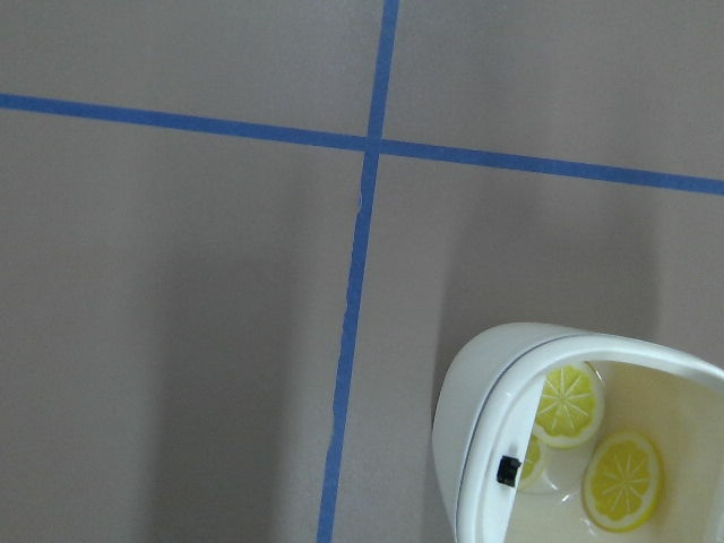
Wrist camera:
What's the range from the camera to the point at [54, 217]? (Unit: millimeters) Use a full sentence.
The point at [54, 217] is at a depth of 356mm.
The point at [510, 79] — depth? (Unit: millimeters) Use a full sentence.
The z-distance from the camera to the point at [510, 79] is 356mm.
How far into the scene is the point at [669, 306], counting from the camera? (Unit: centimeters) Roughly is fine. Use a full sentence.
The range from the camera to the point at [669, 306] is 35cm.
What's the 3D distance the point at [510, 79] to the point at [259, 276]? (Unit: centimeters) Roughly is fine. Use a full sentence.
The estimated distance from the point at [259, 276] to the point at [510, 79] is 22cm.
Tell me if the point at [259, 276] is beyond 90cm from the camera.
no
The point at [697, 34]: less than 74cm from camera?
yes
